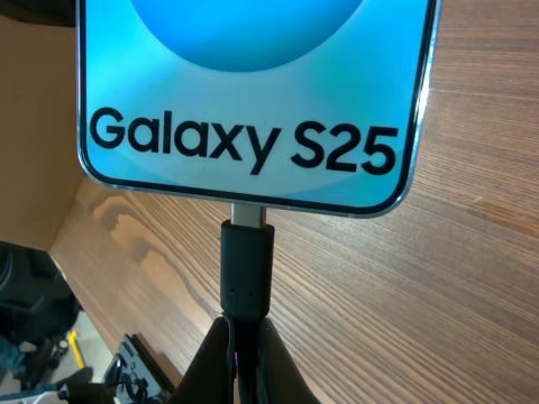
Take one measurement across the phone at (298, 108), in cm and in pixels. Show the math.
True span ~ 6.6 cm
Edges: (78, 108), (423, 108)
Span in pixels = 423 - 78 = 345 px
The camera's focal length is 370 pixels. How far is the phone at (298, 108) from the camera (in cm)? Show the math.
Distance from the camera = focal length * true span / span in pixels = 370 * 6.6 / 345 = 7.1 cm
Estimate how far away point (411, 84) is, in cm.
6.3
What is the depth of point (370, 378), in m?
0.335
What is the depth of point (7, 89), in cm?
68.0
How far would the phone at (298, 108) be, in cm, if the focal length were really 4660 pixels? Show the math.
Distance from the camera = focal length * true span / span in pixels = 4660 * 6.6 / 345 = 89.1 cm
